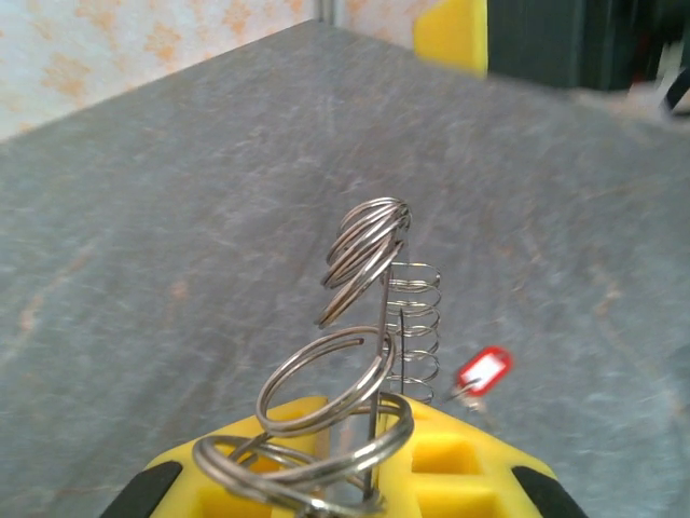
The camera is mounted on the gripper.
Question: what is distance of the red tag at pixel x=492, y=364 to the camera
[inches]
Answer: Approximately 12.0in

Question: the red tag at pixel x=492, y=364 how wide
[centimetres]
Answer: Approximately 2.3cm

